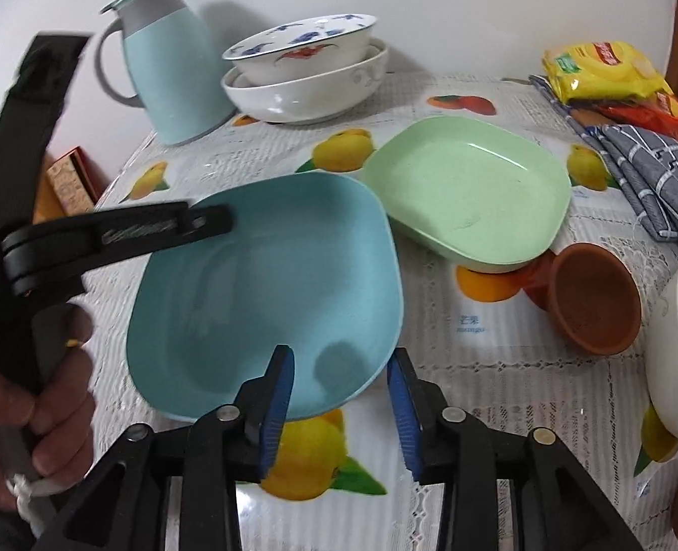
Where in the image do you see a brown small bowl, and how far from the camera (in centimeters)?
(591, 302), 14.6 centimeters

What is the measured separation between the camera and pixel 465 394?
0.146 meters

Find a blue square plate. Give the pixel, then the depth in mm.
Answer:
[264, 297], 173 mm

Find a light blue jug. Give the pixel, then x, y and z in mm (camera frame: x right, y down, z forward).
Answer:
[169,76], at (-208, -244, 278)

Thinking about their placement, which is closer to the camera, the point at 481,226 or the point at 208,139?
the point at 481,226

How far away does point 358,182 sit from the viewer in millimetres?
165

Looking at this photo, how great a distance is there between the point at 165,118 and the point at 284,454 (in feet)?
1.336

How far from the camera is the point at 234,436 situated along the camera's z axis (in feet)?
0.227

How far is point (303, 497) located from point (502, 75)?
1.792 feet

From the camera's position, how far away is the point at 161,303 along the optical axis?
0.524 ft

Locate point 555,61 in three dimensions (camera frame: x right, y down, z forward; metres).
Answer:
(0.277, -0.277, 0.251)

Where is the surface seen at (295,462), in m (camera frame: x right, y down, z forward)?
(-0.023, 0.098, 0.140)

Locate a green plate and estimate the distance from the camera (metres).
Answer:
[470, 191], 0.221 metres

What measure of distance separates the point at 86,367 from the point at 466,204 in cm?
25.5

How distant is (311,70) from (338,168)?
10.8 cm

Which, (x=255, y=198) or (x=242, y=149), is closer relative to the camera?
(x=255, y=198)

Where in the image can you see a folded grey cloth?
(661, 176)

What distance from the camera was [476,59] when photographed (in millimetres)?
345

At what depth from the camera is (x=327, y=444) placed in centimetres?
14.4

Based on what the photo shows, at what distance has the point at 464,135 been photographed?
0.247 m

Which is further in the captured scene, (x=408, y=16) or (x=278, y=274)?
(x=408, y=16)

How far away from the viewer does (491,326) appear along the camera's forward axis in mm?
164
